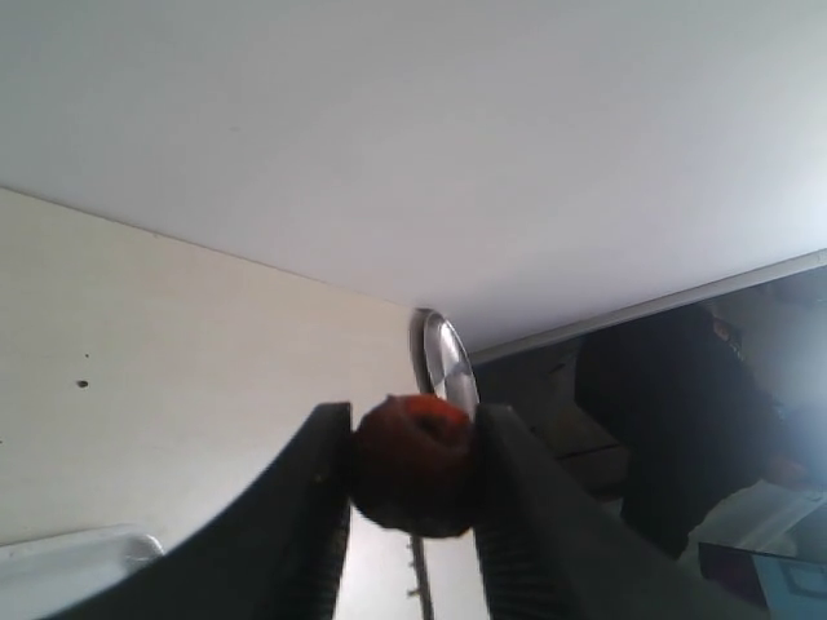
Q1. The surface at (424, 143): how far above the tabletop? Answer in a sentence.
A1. The surface at (424, 143) is 20.2 cm above the tabletop.

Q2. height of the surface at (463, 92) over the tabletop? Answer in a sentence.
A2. The surface at (463, 92) is 24.5 cm above the tabletop.

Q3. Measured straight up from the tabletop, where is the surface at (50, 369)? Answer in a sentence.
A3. Measured up from the tabletop, the surface at (50, 369) is at 0.0 cm.

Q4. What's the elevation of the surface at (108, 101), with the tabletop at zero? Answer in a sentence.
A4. Relative to the tabletop, the height of the surface at (108, 101) is 9.7 cm.

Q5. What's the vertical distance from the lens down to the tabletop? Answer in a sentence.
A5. The lens's height over the tabletop is 30.0 cm.

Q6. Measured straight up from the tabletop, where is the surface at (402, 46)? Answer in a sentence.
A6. The surface at (402, 46) is 23.2 cm above the tabletop.

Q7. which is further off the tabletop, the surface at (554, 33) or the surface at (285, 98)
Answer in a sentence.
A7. The one that's higher is the surface at (554, 33).

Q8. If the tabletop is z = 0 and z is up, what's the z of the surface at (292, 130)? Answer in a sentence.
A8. Relative to the tabletop, the height of the surface at (292, 130) is 14.7 cm.

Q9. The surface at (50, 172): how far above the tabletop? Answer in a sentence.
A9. The surface at (50, 172) is 2.6 cm above the tabletop.

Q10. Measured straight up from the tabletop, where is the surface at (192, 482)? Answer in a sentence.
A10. The surface at (192, 482) is 0.0 cm above the tabletop.

